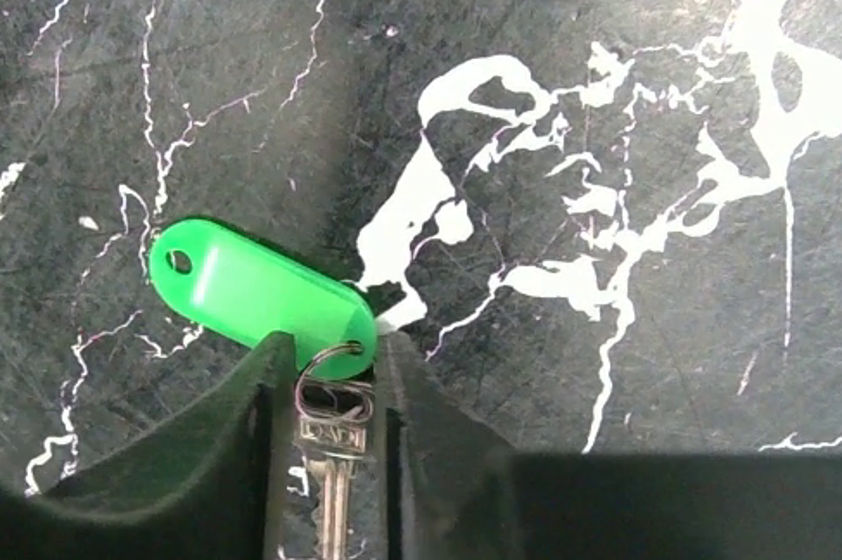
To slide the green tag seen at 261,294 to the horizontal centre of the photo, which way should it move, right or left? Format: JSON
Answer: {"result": "right"}
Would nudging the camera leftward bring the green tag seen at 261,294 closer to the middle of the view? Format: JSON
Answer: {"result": "yes"}
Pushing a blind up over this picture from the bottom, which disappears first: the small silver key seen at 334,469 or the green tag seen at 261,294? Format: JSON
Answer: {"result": "the small silver key"}
